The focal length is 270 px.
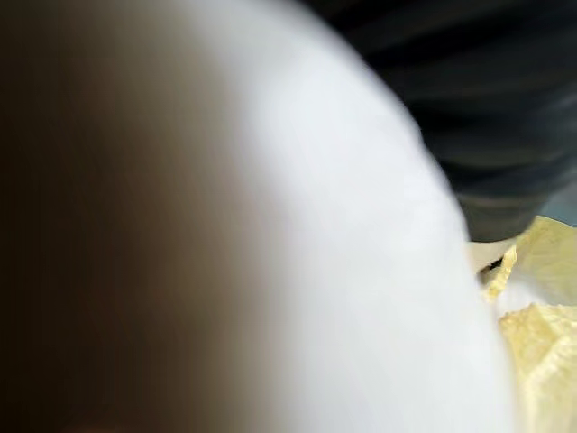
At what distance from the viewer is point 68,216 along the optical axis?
8.0 cm

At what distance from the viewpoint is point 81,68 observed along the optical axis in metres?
0.080

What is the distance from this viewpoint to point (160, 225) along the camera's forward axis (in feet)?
0.277

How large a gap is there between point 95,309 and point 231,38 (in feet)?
0.311

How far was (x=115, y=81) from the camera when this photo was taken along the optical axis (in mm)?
81

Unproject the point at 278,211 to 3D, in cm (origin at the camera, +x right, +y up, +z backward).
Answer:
(-0.5, 0.4, -7.9)

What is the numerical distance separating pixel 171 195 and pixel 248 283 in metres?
0.037

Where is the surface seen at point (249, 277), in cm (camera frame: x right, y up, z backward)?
(-1.5, -1.7, -8.7)

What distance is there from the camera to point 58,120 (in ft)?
0.261

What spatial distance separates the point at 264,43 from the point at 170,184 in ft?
0.196

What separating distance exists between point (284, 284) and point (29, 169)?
0.084 meters

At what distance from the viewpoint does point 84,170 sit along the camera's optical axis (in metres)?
0.082

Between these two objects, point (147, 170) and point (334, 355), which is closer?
point (334, 355)

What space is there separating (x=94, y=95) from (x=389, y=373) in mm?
131

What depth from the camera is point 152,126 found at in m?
0.086

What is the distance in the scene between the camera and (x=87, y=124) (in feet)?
0.265

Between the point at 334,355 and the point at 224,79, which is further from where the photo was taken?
the point at 224,79

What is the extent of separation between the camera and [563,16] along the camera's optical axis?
2.50 inches

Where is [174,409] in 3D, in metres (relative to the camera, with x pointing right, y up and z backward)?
(-0.034, -0.052, -0.076)

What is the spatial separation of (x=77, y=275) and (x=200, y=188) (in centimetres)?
4.3
